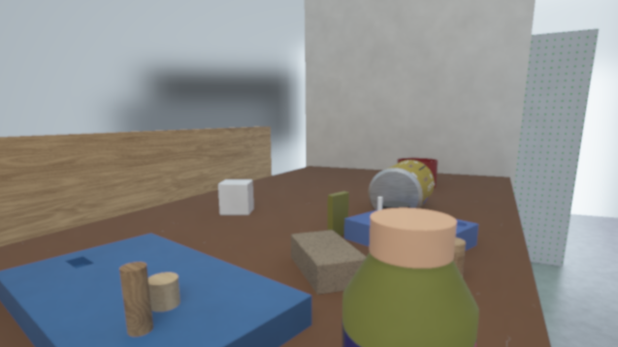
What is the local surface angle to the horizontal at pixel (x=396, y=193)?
90 degrees

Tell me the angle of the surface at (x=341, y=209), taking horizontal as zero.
90 degrees

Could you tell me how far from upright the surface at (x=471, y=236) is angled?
0 degrees

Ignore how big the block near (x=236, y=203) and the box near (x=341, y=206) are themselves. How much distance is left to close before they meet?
15.4 centimeters

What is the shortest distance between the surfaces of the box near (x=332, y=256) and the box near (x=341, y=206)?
4.5 centimeters

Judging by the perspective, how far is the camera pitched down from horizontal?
8 degrees

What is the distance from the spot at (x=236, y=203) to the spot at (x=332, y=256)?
26.5 centimeters

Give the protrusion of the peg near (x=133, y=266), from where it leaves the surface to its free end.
3.8 centimeters

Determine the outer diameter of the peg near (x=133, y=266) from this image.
1.4 centimeters

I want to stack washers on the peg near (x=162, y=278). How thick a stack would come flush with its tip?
1.8 centimeters

